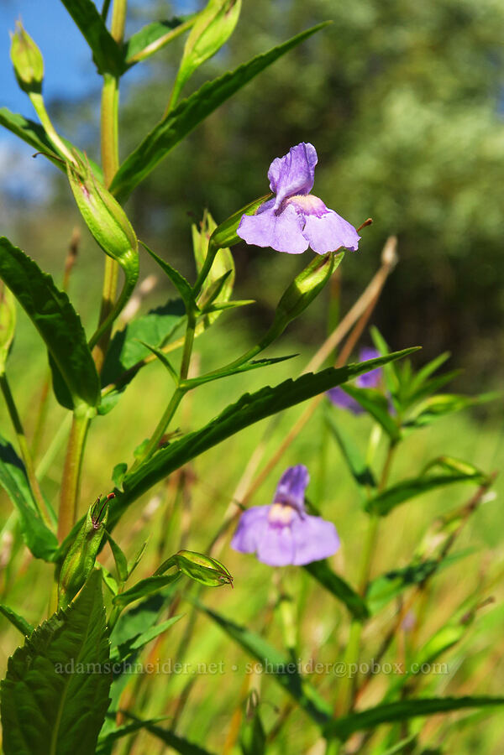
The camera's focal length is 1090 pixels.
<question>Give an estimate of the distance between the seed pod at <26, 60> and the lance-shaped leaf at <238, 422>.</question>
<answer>Approximately 10.9 cm.</answer>
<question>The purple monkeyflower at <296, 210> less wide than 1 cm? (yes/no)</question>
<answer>No.</answer>
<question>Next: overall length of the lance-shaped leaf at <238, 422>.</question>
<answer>Approximately 7.0 cm.</answer>
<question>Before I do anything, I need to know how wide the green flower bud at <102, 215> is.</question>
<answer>Approximately 0.8 cm.</answer>
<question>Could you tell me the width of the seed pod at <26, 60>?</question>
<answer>Approximately 0.7 cm.</answer>
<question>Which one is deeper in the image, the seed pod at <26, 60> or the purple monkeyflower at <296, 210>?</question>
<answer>The seed pod.</answer>
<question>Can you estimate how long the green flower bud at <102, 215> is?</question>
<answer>Approximately 2.6 cm.</answer>
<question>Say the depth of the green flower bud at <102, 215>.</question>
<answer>Approximately 22.6 cm.</answer>
